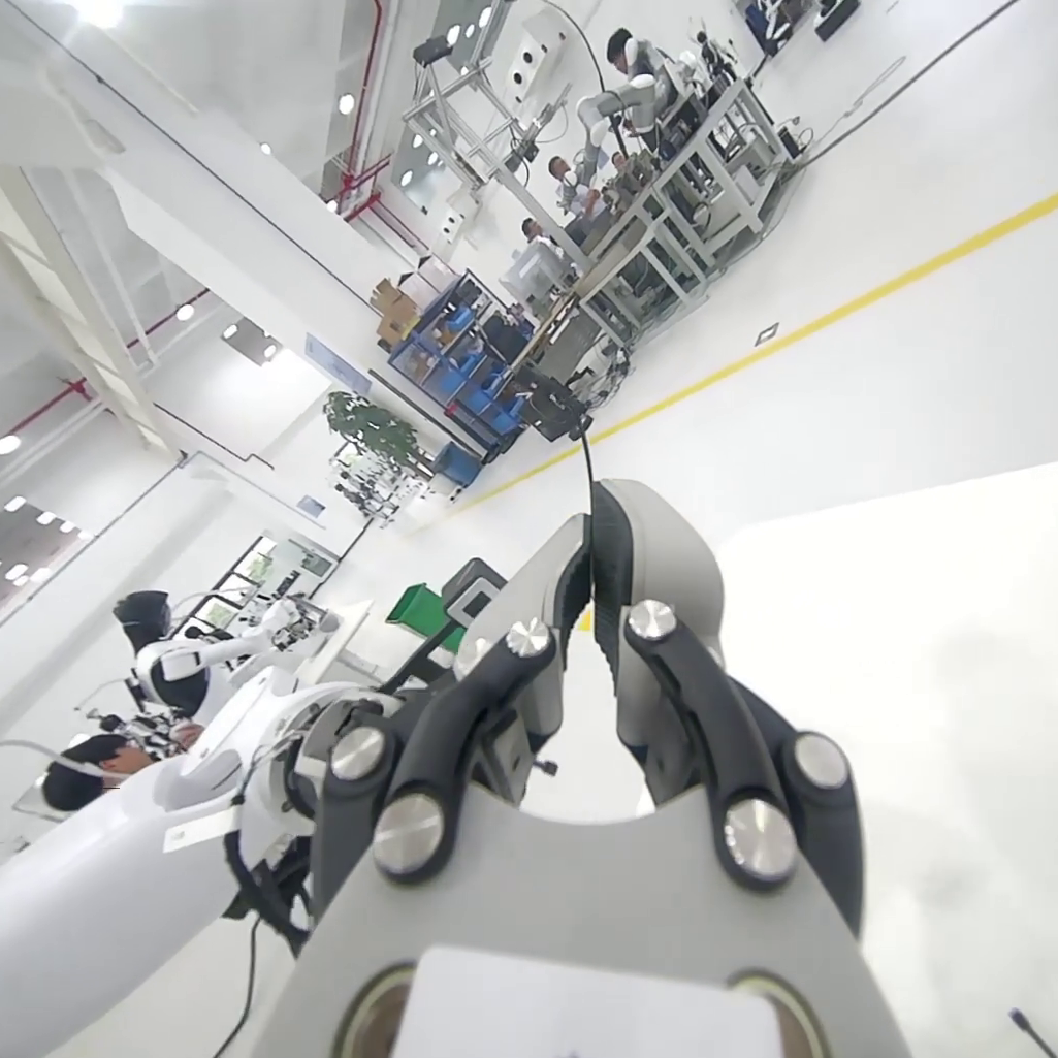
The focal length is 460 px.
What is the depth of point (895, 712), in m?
0.326
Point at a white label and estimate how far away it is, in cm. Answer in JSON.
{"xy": [487, 1020], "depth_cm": 4.3}
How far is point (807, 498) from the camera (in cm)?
150.1
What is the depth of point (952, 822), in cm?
26.9
